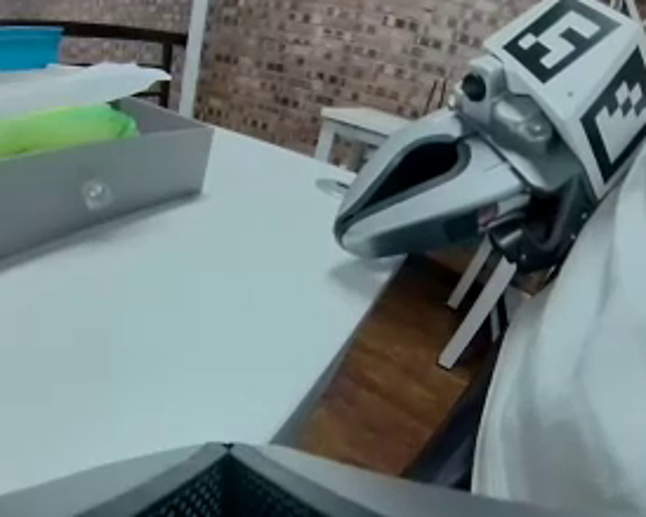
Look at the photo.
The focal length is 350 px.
closest to lens, point (88, 216) or the tissue at (24, 133): The tissue at (24, 133).
deeper object, the container at (36, 208) vs point (364, 46): Point (364, 46).
point (260, 173) depth from viewpoint: 382 millimeters.
point (236, 303) distance to camera: 180 millimeters.
point (194, 88) or point (501, 272) farther away: Point (194, 88).
